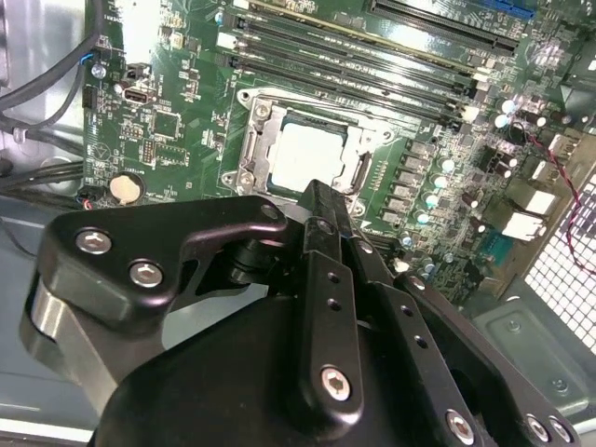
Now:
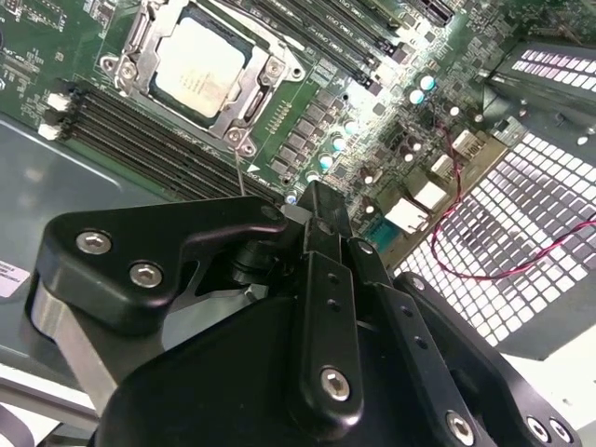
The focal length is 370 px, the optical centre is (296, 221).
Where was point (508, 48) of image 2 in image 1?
[576, 50]
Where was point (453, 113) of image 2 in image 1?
[540, 123]
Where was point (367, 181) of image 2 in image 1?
[473, 205]
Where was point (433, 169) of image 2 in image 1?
[534, 176]
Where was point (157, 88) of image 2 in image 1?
[273, 185]
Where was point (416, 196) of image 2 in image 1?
[527, 207]
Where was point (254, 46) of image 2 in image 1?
[348, 126]
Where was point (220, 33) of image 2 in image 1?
[316, 126]
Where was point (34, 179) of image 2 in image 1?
hidden
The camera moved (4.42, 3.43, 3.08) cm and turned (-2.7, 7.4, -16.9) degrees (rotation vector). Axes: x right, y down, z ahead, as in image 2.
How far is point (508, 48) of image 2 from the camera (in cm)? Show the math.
Same point in image 1: (576, 50)
Lens distortion: small
Corrected for the turn = (576, 50) rotated by (2.7, -7.4, 16.9) degrees = (547, 122)
Shift in y = 122 − 48 = 74 px
Pixels from centre = 122 − 221 = -99 px
Depth = (focal length × move down − pixels from centre × move ahead) ÷ shift = (370 × 3.43 − (-99) × 3.08) ÷ 74 = (1269.1 − (-304.92)) ÷ 74 = 1574.02 ÷ 74 = 21.3 cm
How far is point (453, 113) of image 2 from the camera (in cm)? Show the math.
Same point in image 1: (540, 123)
Lens distortion: small
Corrected for the turn = (540, 123) rotated by (2.7, -7.4, 16.9) degrees = (497, 176)
Shift in y = 176 − 113 = 63 px
Pixels from centre = 176 − 221 = -45 px
Depth = (focal length × move down − pixels from centre × move ahead) ÷ shift = (370 × 3.43 − (-45) × 3.08) ÷ 63 = (1269.1 − (-138.6)) ÷ 63 = 1407.7 ÷ 63 = 22.3 cm
